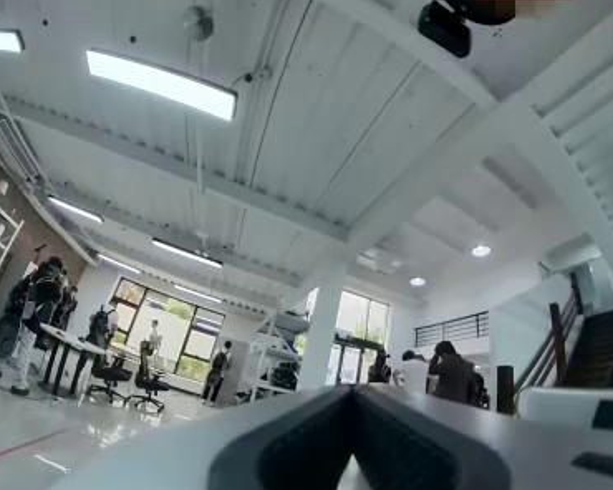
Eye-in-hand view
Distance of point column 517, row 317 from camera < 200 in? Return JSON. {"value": true}
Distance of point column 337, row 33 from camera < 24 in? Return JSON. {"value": false}
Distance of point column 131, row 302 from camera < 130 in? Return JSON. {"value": false}
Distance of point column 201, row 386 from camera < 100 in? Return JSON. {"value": false}
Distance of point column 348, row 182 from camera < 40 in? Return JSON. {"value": false}
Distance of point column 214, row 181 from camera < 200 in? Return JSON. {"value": true}
